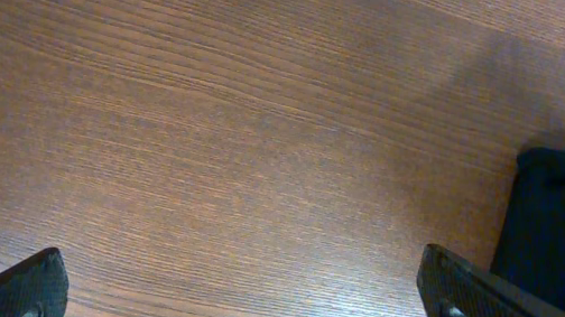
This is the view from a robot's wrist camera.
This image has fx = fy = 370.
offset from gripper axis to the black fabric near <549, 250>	232 millimeters to the right, 126 millimeters down
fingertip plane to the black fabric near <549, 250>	138 millimeters
